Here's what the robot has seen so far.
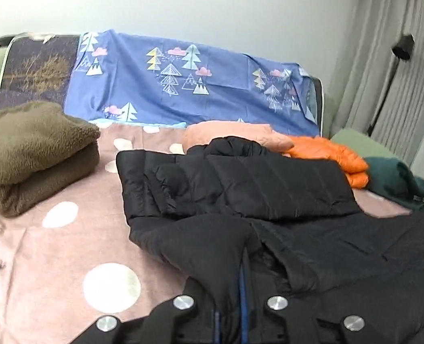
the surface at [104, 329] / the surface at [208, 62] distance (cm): 135.2
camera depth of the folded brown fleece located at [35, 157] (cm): 33.8
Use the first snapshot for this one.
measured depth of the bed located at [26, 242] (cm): 27.7
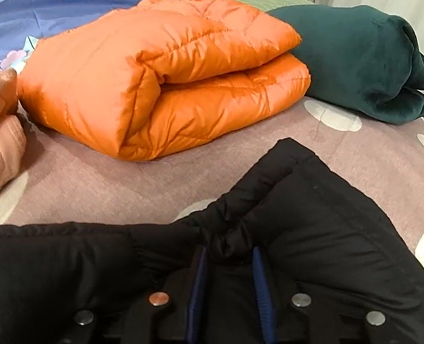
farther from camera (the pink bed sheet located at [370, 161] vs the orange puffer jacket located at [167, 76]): pink bed sheet
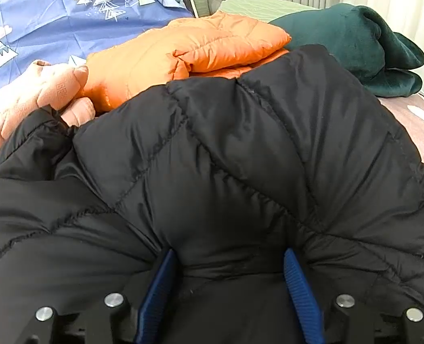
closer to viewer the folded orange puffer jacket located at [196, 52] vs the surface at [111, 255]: surface at [111, 255]
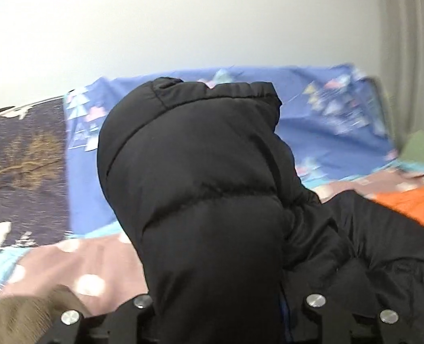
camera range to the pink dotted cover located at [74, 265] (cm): 48.8
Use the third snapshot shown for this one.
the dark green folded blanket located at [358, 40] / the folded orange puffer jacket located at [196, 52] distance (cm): 21.9
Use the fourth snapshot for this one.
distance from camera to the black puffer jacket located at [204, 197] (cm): 8.2
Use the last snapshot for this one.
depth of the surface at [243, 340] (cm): 6.2
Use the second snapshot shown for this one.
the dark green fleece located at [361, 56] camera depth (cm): 21.8
